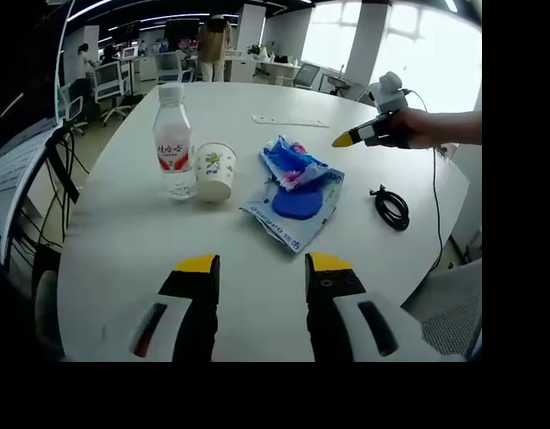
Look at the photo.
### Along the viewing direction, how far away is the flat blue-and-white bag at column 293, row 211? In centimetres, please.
27.5 centimeters

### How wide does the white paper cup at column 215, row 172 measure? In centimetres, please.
5.8 centimeters

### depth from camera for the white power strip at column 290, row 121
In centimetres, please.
58.0 centimeters

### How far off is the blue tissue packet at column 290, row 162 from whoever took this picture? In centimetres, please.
33.9 centimeters

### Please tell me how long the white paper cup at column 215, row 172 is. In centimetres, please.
9.8 centimeters

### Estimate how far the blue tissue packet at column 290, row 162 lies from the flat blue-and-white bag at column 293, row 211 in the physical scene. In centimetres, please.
10.5 centimeters

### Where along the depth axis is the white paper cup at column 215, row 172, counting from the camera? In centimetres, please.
25.0 centimeters

